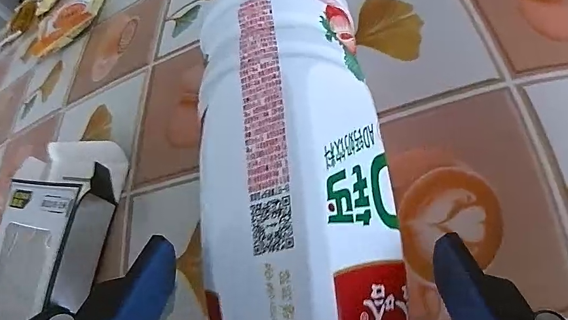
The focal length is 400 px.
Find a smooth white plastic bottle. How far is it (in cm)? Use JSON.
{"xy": [304, 271], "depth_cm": 9.0}
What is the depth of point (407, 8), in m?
0.196
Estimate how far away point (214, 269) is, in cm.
9.9
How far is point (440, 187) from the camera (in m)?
0.144
